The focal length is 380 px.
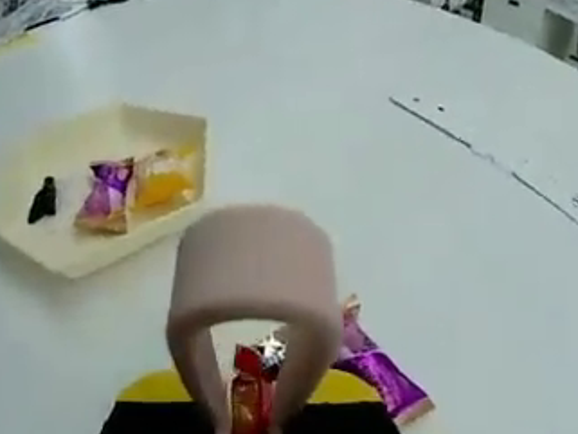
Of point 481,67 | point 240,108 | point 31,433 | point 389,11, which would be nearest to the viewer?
point 31,433

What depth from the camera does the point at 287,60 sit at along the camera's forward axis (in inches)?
21.29

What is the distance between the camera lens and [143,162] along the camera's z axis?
0.998ft

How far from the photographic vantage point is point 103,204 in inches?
10.80

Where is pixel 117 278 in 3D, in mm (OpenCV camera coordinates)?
(-121, 45, 249)

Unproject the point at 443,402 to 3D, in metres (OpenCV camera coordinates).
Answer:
(0.092, 0.108, 0.191)

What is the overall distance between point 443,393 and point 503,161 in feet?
0.894

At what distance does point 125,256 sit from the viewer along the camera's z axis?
26.3 centimetres

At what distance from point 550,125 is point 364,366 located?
45.6cm

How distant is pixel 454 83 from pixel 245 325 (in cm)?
46.7

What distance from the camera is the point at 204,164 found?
0.290m

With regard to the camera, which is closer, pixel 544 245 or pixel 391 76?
pixel 544 245

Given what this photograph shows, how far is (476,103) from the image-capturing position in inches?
18.07

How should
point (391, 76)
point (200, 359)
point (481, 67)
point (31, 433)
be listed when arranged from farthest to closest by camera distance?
point (481, 67) > point (391, 76) > point (31, 433) > point (200, 359)

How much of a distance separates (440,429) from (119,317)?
20.9cm

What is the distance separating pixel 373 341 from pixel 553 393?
13.4cm

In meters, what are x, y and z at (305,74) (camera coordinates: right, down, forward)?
(0.025, -0.195, 0.500)

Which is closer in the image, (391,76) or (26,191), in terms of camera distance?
(26,191)

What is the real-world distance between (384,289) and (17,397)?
25.3 cm

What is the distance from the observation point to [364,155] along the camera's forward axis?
0.362m

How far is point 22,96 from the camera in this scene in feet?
1.585

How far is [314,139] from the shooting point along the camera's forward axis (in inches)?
14.94
